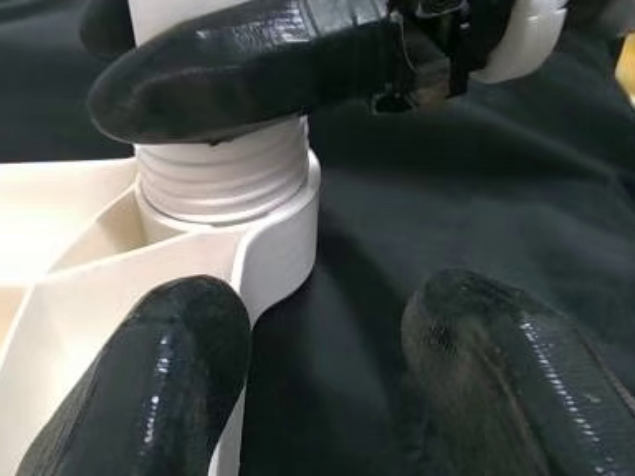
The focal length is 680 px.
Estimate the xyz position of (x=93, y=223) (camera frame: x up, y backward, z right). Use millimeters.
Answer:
(4, -184, -63)

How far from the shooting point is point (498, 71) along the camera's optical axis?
0.17 m

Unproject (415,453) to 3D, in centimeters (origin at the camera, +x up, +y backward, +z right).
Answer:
(-5.2, -16.1, 2.4)

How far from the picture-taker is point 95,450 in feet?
0.19

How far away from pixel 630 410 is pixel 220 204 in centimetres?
12.4

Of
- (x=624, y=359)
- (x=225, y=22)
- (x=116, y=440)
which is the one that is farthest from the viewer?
(x=624, y=359)

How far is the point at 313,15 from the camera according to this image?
0.454 feet

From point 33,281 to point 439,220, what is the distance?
0.13m

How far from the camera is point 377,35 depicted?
14.4 cm

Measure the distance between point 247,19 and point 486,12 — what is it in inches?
2.13

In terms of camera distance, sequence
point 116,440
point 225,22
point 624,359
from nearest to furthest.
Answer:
point 116,440
point 225,22
point 624,359

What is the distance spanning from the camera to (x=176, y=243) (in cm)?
17.2

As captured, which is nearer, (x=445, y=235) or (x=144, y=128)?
(x=144, y=128)

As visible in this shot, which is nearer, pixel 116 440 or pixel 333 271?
pixel 116 440

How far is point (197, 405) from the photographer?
0.227ft

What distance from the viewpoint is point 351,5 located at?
0.14m

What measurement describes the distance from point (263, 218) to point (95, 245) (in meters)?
0.05

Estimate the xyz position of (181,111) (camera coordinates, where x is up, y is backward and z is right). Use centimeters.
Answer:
(2.7, -14.1, -2.9)

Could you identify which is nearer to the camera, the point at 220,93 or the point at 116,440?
the point at 116,440

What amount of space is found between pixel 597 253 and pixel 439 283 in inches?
5.67

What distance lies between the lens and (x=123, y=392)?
0.212 ft

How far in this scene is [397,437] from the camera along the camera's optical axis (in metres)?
0.17

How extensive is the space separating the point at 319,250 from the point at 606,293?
8.7 cm
